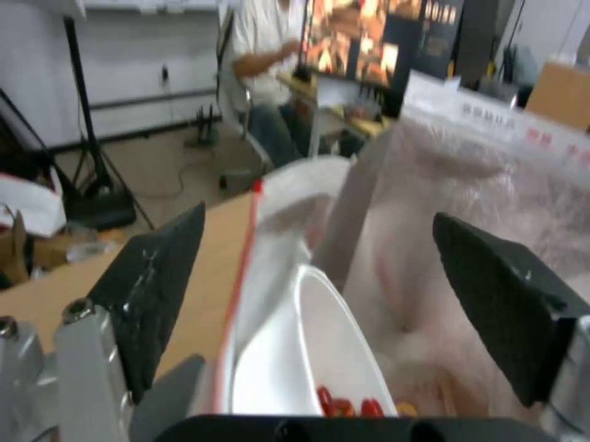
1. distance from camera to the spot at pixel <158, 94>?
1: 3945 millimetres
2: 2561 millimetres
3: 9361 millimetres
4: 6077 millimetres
2
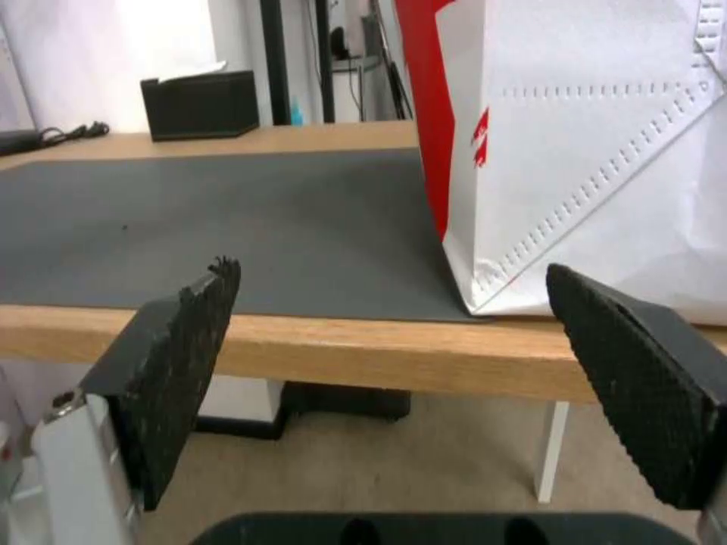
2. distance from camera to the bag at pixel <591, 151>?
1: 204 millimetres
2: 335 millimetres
1
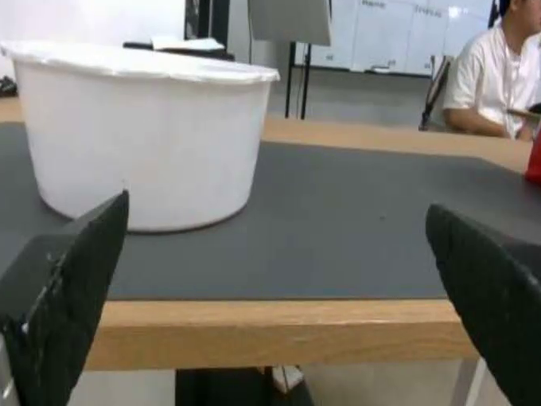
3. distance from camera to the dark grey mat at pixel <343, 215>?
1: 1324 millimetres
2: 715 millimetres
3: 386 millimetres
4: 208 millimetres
3
